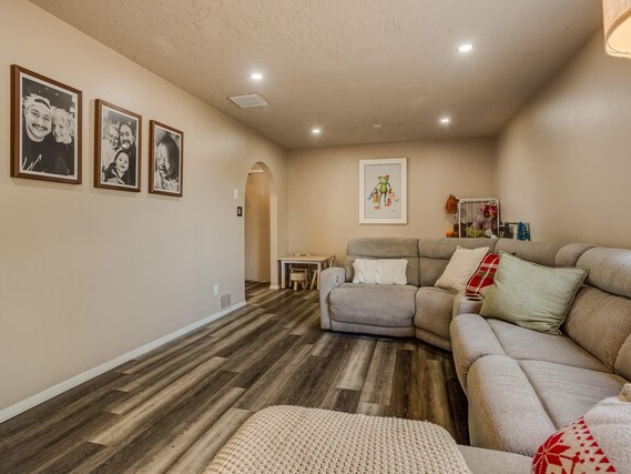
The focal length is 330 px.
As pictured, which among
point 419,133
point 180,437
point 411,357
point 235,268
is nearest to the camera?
point 180,437

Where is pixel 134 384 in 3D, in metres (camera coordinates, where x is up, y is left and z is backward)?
(-1.02, 1.25, -2.28)

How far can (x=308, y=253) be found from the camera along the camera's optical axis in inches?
236

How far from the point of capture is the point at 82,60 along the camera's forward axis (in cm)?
232

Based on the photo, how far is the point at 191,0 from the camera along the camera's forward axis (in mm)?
1998

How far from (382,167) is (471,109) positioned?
1.85m

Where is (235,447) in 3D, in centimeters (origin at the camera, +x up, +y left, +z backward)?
(-48, 18, -76)

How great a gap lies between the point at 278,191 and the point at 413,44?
11.5ft

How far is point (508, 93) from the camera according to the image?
11.4 ft

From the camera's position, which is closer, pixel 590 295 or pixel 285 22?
pixel 590 295

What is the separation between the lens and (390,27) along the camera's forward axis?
230 centimetres

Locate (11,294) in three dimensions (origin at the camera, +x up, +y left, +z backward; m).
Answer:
(-0.34, 1.78, -1.91)

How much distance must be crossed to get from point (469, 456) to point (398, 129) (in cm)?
452

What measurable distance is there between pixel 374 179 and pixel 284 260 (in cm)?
203

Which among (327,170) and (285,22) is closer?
(285,22)

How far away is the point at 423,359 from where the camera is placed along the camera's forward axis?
276cm

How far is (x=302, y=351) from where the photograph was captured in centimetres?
291

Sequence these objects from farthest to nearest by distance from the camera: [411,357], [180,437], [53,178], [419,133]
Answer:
[419,133] → [411,357] → [53,178] → [180,437]

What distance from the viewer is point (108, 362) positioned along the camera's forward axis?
2502 millimetres

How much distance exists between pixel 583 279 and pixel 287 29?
244 centimetres

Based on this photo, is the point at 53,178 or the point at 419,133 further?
the point at 419,133

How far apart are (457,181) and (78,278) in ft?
16.8

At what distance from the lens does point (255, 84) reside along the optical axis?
10.5 ft
